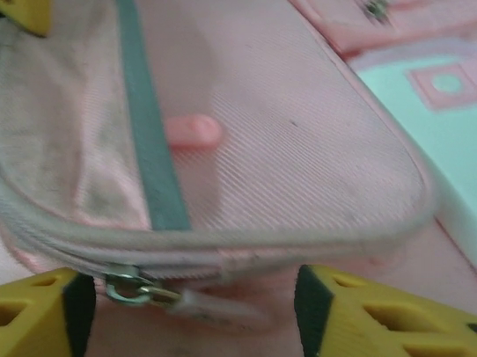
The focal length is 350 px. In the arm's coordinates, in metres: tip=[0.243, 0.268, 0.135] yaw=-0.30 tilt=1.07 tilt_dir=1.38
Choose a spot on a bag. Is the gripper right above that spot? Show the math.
Bag: pixel (192, 72)
Spot straight below the gripper: (195, 281)
Offset right in the image ≈ -0.006 m
Offset up in the image ≈ 0.101 m
Image right, in the arm's axes = (cos(yaw), sin(yaw)) = (cos(-0.30), sin(-0.30)) = (0.955, -0.296)
Image up, in the arm's axes = (-sin(yaw), cos(yaw)) = (0.296, 0.955)
Move = offset right · image right + offset up · image up = -0.006 · (0.955, -0.296) + 0.101 · (0.296, 0.955) = (0.024, 0.098) m
New position = tip + move = (0.243, 0.268) + (0.024, 0.098) = (0.267, 0.366) m
Distance to move = √(0.024² + 0.098²) = 0.101 m
Lined up (within 0.02 m)? 0.101 ≥ 0.02, so no
